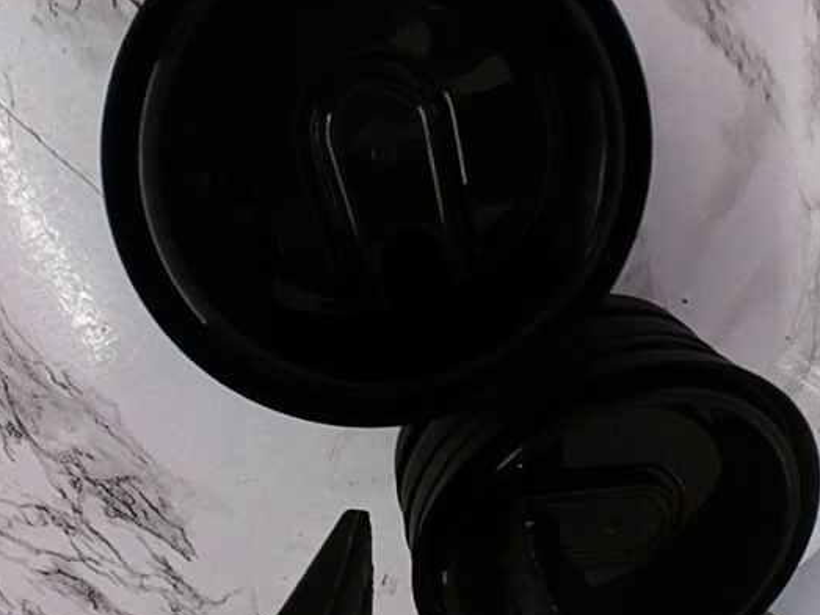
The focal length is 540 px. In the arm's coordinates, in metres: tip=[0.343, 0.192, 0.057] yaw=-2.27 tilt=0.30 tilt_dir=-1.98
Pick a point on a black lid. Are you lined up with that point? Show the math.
Black lid: at (375, 127)
Spot straight below the gripper: (440, 530)
Error right in the image ≈ -0.002 m
Error up in the image ≈ 0.070 m
Image right, in the arm's axes = (cos(yaw), sin(yaw)) = (cos(-2.27), sin(-2.27)) = (-0.644, -0.765)
Image up, in the arm's axes = (-sin(yaw), cos(yaw)) = (0.765, -0.644)
Move = error right × image right + error up × image up = -0.002 × (-0.644, -0.765) + 0.070 × (0.765, -0.644) = (0.055, -0.044) m
Target = tip + move = (0.343, 0.192) + (0.055, -0.044) = (0.398, 0.148) m
Distance to move = √(0.055² + (-0.044)²) = 0.070 m
Lined up (within 0.02 m)? 0.070 ≥ 0.02, so no
